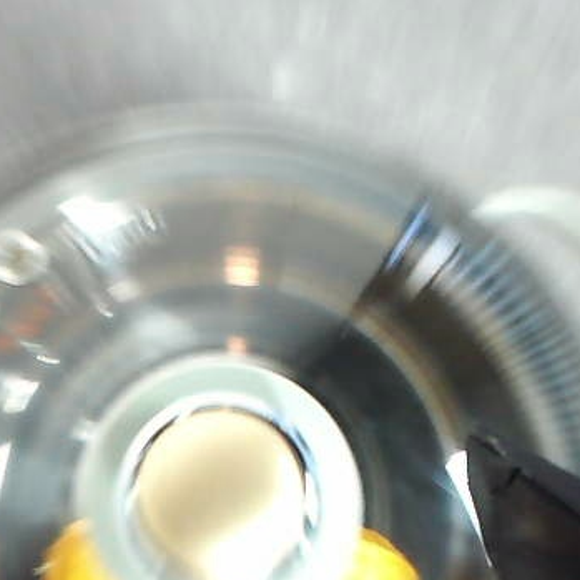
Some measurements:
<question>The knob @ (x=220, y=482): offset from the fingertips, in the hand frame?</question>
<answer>left: 0.3 cm, down: 2.5 cm and forward: 2.9 cm</answer>
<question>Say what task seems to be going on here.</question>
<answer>The gripper seems to be reaching for or handling what looks like a lid by its knob, though the blur makes this uncertain.</answer>
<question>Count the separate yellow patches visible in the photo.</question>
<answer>There are two yellow patches.</answer>
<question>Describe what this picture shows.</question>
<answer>A blurry close-up shows a shiny, round, lid-like object with a pale round knob-like part, two yellow patches beside it, a black object at the lower right and a grey surface behind.</answer>
